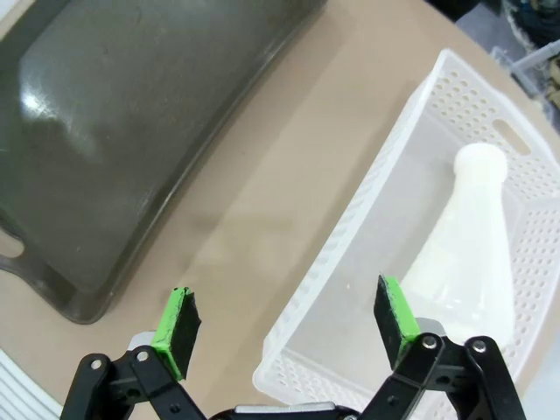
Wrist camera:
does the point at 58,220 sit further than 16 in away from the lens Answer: no
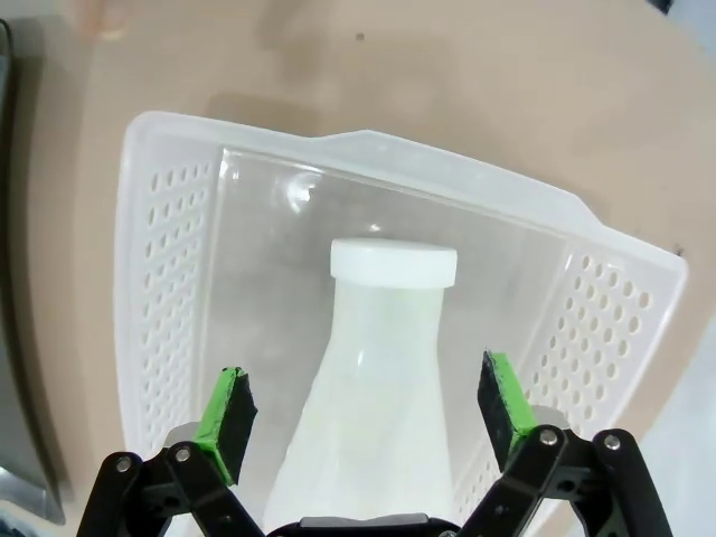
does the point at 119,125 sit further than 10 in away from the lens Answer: no
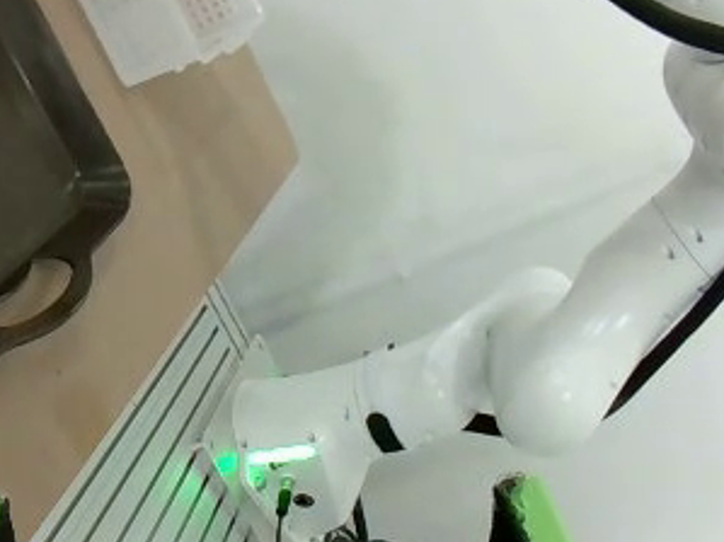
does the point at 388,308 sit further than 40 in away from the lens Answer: yes
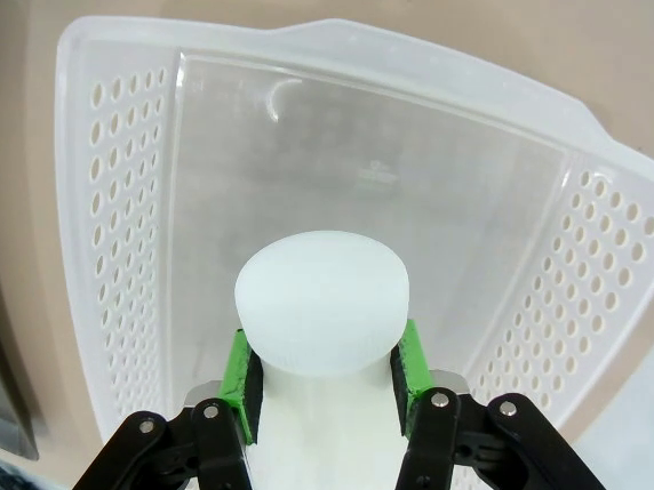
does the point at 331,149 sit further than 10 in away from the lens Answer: no
